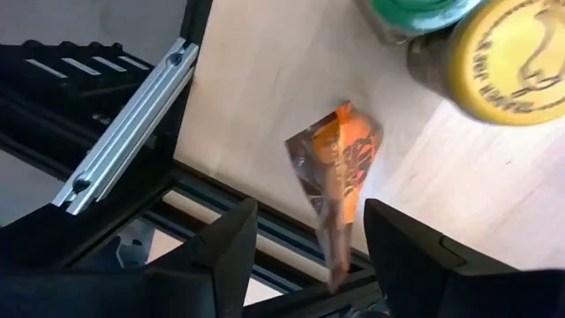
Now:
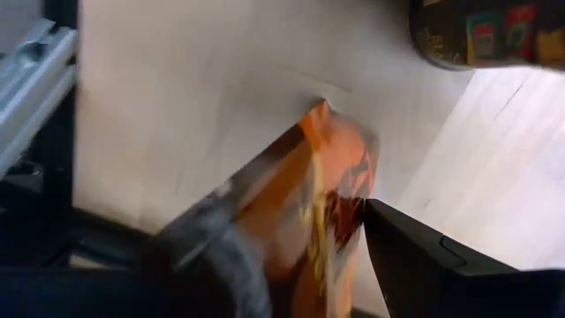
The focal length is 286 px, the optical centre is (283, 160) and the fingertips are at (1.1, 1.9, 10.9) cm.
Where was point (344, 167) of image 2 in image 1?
[356, 136]
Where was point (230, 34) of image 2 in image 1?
[295, 55]
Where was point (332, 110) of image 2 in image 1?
[354, 107]
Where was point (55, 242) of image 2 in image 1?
[163, 179]
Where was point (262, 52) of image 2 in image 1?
[313, 68]
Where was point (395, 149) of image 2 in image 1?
[395, 138]
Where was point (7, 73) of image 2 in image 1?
[162, 71]
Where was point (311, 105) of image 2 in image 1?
[342, 103]
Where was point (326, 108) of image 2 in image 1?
[350, 106]
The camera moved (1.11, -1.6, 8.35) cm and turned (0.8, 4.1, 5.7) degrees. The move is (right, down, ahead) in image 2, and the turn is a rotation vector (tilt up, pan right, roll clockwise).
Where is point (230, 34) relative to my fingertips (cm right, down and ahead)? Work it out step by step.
Match in image 1: (295, 55)
Lens distortion: small
Without the rotation = (295, 55) rotated by (-0.8, -4.1, -5.7) degrees = (264, 60)
Parallax in x = 264 − 230 = 34 px
Pixels from centre = 264 − 283 = -19 px
Depth = (focal length × move right − pixels from centre × move ahead) ÷ parallax = (286 × 1.11 − (-19) × 8.35) ÷ 34 = (317.46 − (-158.65)) ÷ 34 = 476.11 ÷ 34 = 14.0 cm
Right of the camera = (x − centre x) × depth ÷ focal length = (230 − 283) × 14.0 ÷ 286 = -2.6 cm
Down from the camera = (y − centre y) × depth ÷ focal length = (34 − 160) × 14.0 ÷ 286 = -6.2 cm
Offset = (right, down, depth) − fingertips = (-2.6, -6.2, 14.0) − (1.1, 1.9, 10.9) = (-3.7, -8.1, 3.1) cm
Between the fingers? no
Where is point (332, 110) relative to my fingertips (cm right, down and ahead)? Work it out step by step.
Match in image 1: (354, 107)
Lens distortion: small
Without the rotation = (354, 107) rotated by (-0.8, -4.1, -5.7) degrees = (327, 106)
Parallax in x = 327 − 332 = -5 px, too small to triangulate
Depth ≈ 14.0 cm
Right of the camera = (x − centre x) × depth ÷ focal length = (332 − 283) × 14.0 ÷ 286 = 2.4 cm
Down from the camera = (y − centre y) × depth ÷ focal length = (110 − 160) × 14.0 ÷ 286 = -2.4 cm
Offset = (right, down, depth) − fingertips = (2.4, -2.4, 14.0) − (1.1, 1.9, 10.9) = (1.3, -4.3, 3.1) cm
Between the fingers? no
